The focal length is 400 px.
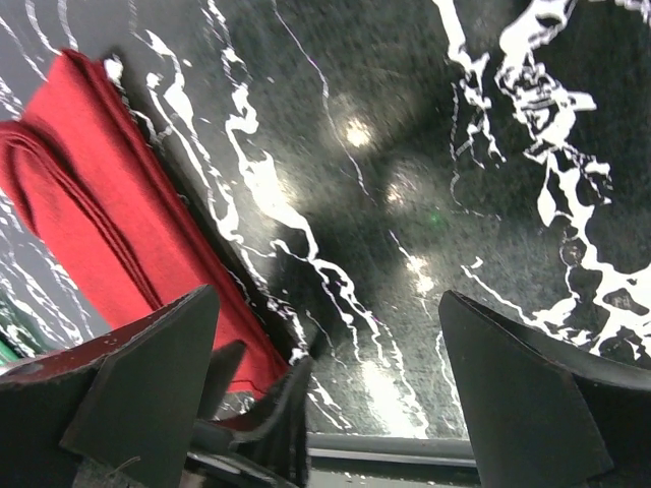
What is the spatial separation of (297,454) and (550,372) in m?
0.191

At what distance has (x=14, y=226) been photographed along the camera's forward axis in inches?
14.19

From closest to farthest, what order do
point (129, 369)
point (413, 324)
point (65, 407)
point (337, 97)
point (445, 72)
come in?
point (65, 407) → point (129, 369) → point (445, 72) → point (337, 97) → point (413, 324)

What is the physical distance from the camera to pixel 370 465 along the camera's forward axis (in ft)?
1.017

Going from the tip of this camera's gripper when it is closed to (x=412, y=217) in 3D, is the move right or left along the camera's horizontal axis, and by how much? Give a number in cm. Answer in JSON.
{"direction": "right", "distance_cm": 4.2}

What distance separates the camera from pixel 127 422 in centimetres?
8.6

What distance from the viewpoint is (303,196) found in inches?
8.40

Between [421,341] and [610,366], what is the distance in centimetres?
15.1

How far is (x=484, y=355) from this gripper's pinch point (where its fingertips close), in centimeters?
6.1

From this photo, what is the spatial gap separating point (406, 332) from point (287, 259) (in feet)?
0.268

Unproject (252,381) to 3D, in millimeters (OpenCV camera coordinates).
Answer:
(-57, 100, 296)

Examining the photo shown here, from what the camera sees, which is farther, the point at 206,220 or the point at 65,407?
the point at 206,220

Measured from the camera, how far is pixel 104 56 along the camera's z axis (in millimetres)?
225

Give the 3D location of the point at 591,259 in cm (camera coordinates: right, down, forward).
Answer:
(11.1, 0.5, 16.7)

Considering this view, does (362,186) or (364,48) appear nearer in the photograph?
(364,48)

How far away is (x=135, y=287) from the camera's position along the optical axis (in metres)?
0.296

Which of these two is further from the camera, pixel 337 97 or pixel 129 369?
pixel 337 97

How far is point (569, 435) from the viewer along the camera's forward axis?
2.72 inches

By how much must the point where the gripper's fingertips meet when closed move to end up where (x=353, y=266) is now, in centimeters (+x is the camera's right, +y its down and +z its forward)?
(1.5, -0.9, 7.3)

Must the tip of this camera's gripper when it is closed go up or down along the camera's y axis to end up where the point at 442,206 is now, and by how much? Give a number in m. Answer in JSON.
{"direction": "up", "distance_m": 0.039}

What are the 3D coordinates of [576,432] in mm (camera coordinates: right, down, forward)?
(42, 31, 67)

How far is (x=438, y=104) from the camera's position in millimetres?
164

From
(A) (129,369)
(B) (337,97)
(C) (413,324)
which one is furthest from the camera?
(C) (413,324)

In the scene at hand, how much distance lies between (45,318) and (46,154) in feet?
0.812

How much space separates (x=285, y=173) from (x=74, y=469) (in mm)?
164

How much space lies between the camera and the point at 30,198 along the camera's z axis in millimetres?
288

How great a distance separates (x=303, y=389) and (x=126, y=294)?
16.0cm
